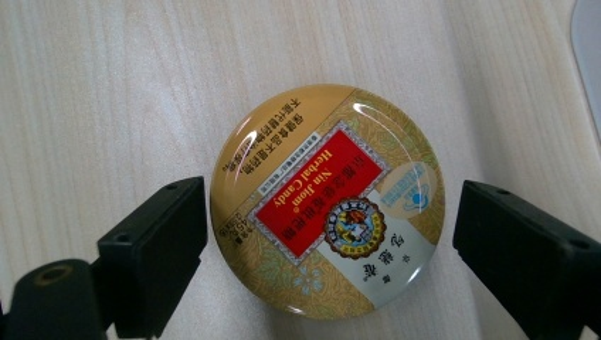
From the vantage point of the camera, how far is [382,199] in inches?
3.63

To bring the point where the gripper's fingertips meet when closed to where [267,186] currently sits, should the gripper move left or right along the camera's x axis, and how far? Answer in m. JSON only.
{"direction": "left", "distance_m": 0.019}

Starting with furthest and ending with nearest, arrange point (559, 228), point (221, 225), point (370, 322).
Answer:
point (370, 322)
point (221, 225)
point (559, 228)

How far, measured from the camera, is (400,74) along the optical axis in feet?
0.386

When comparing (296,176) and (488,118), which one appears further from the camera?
(488,118)

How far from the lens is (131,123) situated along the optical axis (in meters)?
0.116

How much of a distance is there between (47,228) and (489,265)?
0.485 ft

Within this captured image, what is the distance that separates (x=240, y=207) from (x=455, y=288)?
85 millimetres

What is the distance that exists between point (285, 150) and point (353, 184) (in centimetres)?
2.3

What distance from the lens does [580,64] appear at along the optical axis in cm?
11.8

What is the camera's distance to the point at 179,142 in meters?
0.116

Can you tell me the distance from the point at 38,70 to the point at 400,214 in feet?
0.467

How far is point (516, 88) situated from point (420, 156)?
2.34 inches

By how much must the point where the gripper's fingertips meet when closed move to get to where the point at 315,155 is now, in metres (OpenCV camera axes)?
(-0.004, -0.011, -0.019)

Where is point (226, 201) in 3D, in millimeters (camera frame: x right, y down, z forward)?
(-22, 10, 92)

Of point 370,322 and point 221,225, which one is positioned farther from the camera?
point 370,322

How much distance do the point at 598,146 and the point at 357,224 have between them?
102mm

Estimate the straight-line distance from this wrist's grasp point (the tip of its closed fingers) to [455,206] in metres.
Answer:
0.050

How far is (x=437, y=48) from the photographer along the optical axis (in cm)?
11.8

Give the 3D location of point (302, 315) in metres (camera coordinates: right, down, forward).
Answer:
(0.001, 0.043, 0.091)

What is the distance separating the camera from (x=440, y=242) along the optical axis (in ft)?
0.376

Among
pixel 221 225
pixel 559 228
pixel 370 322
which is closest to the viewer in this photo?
pixel 559 228

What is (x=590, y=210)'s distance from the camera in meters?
0.115

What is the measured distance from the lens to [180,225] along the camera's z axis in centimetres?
7.6

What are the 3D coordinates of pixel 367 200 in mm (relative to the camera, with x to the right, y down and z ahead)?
(20, 9, 92)

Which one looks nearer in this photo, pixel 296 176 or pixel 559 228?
pixel 559 228

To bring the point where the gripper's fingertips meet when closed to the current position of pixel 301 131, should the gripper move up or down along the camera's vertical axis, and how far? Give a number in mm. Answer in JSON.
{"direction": "up", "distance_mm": 18}
